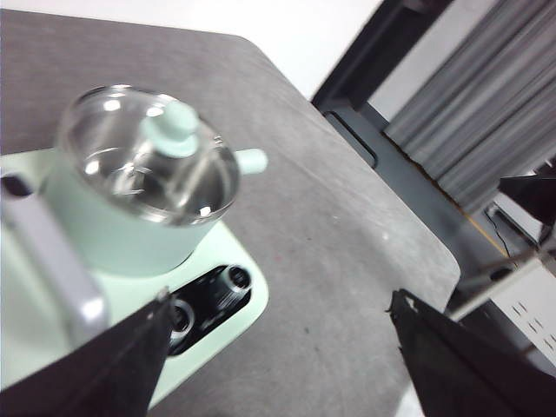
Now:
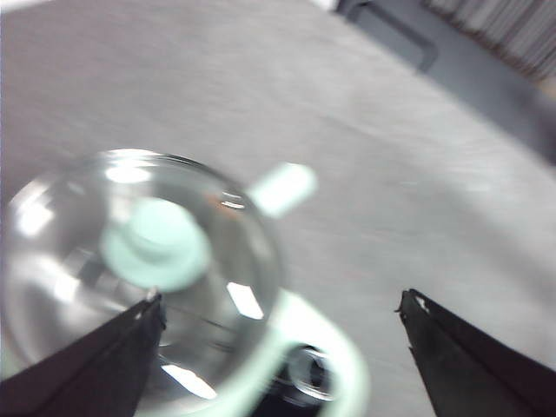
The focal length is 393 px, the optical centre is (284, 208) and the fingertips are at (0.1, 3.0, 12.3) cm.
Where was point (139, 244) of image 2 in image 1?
[164, 122]
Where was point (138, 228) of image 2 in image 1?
[166, 116]
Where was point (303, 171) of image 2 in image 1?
[264, 157]
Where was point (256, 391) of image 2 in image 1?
[190, 275]
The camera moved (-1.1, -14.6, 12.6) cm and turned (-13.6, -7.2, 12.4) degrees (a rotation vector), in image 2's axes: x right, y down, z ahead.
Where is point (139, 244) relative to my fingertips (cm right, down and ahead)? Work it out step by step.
Same point in image 1: (164, 122)
Lens distortion: small
Without the rotation = (164, 122) rotated by (13.6, 7.2, -12.4) degrees = (183, 47)
Parallax in y = 47 - 244 = -197 px
Pixels from centre = 47 - 208 = -161 px
Depth = (focal length * move down - pixels from centre * move ahead) / parallax = (393 * (-14.6) - (-161) * 12.6) / (-197) = (-5737.8 - (-2028.6)) / (-197) = -3709.2 / (-197) = 18.8 cm
Right of the camera = (x - centre x) * depth / focal length = (139 - 284) * 18.8 / 393 = -6.9 cm
Down from the camera = (y - centre y) * depth / focal length = (244 - 208) * 18.8 / 393 = 1.7 cm
Offset = (right, down, depth) - fingertips = (-6.9, 1.7, 18.8) - (0.1, 3.0, 12.3) = (-7.0, -1.3, 6.5) cm
Between the fingers? no
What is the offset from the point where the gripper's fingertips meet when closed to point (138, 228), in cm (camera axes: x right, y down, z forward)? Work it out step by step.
Same point in image 1: (166, 116)
Lens distortion: small
Without the rotation = (166, 116) rotated by (13.6, 7.2, -12.4) degrees = (183, 40)
Parallax in y = 40 - 228 = -188 px
Pixels from centre = 40 - 208 = -168 px
Depth = (focal length * move down - pixels from centre * move ahead) / parallax = (393 * (-14.6) - (-168) * 12.6) / (-188) = (-5737.8 - (-2116.8)) / (-188) = -3621 / (-188) = 19.3 cm
Right of the camera = (x - centre x) * depth / focal length = (138 - 284) * 19.3 / 393 = -7.2 cm
Down from the camera = (y - centre y) * depth / focal length = (228 - 208) * 19.3 / 393 = 1.0 cm
Offset = (right, down, depth) - fingertips = (-7.2, 1.0, 19.3) - (0.1, 3.0, 12.3) = (-7.3, -2.0, 7.0) cm
Between the fingers? no
